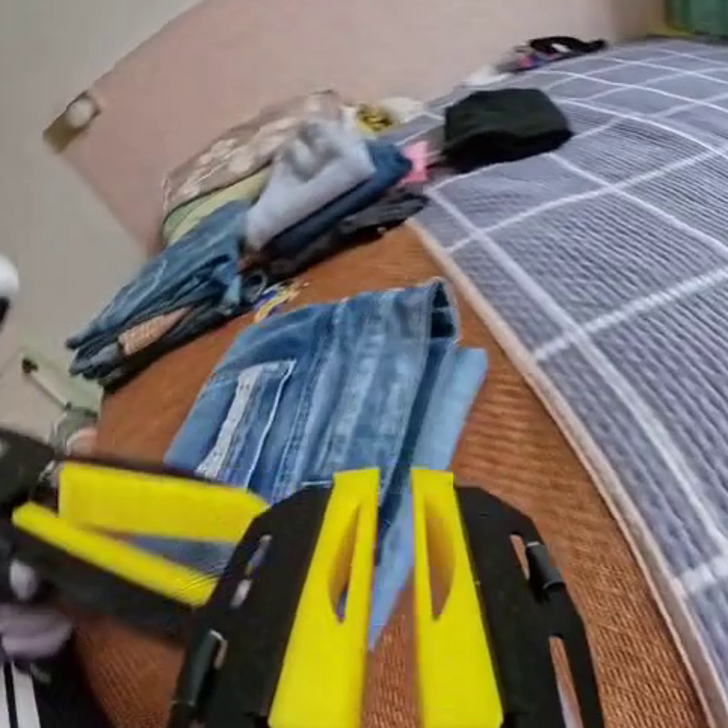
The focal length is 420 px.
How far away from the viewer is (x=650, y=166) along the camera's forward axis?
51.0 centimetres

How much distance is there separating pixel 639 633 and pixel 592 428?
15.5cm

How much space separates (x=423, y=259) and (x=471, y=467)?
32.8 cm

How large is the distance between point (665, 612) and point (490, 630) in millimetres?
217

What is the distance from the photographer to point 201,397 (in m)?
0.553

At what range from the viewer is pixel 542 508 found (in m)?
0.269

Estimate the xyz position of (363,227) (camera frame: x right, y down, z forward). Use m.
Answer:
(-0.004, -0.219, 0.681)

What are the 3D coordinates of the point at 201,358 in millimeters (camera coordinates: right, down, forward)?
(-276, -18, 711)

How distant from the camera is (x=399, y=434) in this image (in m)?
0.354

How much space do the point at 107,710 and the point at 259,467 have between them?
1.078ft

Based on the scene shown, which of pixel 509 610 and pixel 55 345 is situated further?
pixel 55 345

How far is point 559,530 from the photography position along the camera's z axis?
25.2 cm

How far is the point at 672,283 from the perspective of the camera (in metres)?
0.348

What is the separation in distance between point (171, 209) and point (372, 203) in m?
0.668

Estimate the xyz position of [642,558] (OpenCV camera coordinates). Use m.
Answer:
(0.177, 0.113, 0.210)

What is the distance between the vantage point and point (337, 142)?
2.224 feet

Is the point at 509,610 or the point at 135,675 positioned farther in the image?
the point at 135,675

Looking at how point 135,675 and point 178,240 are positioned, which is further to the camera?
point 178,240

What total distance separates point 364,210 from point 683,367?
54.1cm

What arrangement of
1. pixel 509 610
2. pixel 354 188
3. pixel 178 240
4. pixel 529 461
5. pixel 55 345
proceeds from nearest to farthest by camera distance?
1. pixel 509 610
2. pixel 529 461
3. pixel 354 188
4. pixel 178 240
5. pixel 55 345

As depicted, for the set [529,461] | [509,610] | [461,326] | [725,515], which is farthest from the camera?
[461,326]

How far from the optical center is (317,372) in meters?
0.461

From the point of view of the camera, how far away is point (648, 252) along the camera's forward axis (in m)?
0.387
